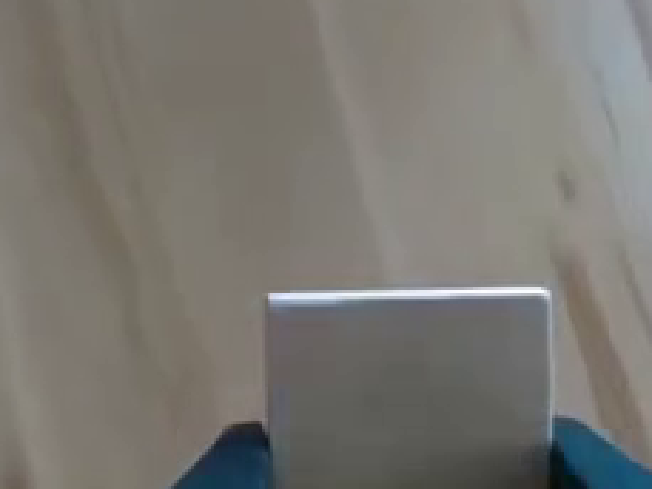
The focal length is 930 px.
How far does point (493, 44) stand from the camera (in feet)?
0.809

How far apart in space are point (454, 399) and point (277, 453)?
0.022 meters

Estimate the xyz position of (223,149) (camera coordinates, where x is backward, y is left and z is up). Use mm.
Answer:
(-223, 25, 23)

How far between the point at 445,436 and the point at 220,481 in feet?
0.104

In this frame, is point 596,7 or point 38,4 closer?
point 38,4

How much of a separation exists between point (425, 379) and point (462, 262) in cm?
12.3

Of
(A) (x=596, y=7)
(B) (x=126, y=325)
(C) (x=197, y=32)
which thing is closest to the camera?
(B) (x=126, y=325)

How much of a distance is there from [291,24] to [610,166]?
9.1 centimetres

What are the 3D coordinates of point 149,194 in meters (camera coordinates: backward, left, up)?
(-0.217, 0.041, 0.011)

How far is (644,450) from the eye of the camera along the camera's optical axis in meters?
0.229

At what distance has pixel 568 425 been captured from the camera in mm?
103

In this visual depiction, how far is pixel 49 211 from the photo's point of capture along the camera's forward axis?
211 mm

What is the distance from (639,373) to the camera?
233 mm

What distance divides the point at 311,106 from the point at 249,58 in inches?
0.76

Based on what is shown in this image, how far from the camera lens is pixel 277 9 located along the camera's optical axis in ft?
0.771

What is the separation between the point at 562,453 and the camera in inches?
3.69

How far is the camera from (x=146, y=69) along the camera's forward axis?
0.224m

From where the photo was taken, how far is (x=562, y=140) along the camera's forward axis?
0.801 feet

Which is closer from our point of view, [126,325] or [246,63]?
[126,325]

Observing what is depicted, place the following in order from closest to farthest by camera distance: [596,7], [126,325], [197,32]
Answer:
[126,325] < [197,32] < [596,7]

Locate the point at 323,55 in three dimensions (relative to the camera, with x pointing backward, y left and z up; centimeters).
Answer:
(-23.5, 0.1, 4.7)

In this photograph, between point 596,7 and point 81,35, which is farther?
point 596,7

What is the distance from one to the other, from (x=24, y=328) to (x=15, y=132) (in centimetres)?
4.6
